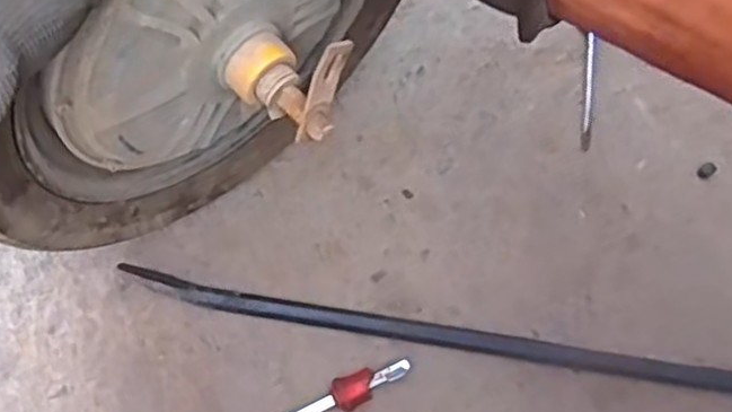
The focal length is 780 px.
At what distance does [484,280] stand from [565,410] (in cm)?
10.9

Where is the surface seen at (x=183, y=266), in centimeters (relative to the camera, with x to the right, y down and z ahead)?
(-13.8, 4.6, 57.7)

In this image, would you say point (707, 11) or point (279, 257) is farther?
point (279, 257)

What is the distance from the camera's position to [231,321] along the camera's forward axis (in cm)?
57.7

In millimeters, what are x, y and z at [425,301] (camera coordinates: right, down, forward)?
(43, 72, 605)

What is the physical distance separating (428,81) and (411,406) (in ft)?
0.832

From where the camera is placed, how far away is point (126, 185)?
48.7cm

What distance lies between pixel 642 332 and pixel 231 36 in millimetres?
401

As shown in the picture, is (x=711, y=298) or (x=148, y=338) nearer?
(x=148, y=338)

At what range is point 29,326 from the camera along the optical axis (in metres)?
0.556

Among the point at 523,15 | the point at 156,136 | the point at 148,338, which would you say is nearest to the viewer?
the point at 523,15

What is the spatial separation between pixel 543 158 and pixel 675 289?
14.0 cm

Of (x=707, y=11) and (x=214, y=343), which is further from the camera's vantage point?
(x=214, y=343)

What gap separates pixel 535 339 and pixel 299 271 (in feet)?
0.595

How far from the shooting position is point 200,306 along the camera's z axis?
22.51 inches

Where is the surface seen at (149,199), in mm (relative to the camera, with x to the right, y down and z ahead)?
(-146, -5, 513)

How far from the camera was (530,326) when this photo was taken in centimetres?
61.2

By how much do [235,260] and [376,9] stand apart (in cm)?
21.1

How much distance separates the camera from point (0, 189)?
0.376 metres

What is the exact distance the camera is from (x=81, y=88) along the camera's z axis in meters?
0.375

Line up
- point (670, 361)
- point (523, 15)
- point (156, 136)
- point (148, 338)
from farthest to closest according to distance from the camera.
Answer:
1. point (670, 361)
2. point (148, 338)
3. point (156, 136)
4. point (523, 15)

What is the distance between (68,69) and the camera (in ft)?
1.198

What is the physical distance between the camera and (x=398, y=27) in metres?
0.652
